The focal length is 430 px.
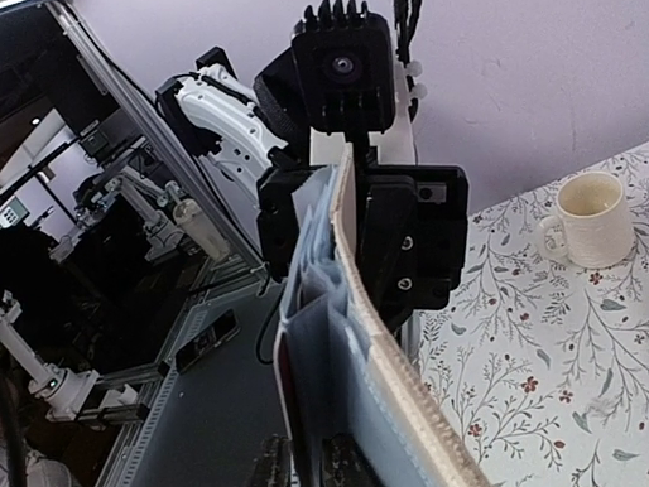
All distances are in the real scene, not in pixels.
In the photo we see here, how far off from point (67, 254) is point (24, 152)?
4.466ft

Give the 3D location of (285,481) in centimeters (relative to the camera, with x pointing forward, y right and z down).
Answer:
(7.3, -0.7, 4.5)

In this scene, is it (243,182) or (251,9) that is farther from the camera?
(251,9)

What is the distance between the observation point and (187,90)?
1.391 ft

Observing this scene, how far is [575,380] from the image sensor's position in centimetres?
38.9

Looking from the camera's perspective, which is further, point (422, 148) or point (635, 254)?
point (422, 148)

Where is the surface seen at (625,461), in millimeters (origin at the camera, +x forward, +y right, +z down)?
(294, 278, 199)

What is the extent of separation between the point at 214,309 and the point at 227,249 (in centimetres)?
21.6

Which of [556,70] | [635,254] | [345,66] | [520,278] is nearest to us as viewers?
[345,66]

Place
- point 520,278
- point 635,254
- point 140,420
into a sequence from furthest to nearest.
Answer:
point 140,420 > point 520,278 > point 635,254

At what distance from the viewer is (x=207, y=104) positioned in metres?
0.412

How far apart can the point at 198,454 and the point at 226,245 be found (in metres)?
0.609

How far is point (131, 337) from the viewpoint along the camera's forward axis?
2.956 metres

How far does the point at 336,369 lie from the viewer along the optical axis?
0.088 m

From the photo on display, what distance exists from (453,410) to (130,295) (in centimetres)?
372.8

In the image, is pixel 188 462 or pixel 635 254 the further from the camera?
pixel 188 462

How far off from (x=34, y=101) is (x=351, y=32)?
522.0 cm

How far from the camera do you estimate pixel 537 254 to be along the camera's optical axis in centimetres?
55.5

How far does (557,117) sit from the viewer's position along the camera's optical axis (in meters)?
0.640

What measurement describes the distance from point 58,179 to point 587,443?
4.250 metres

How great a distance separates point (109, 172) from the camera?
90.0 centimetres

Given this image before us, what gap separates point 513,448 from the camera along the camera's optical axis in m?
0.374

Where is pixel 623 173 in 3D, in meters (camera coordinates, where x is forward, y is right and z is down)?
(0.554, 0.466, -0.104)
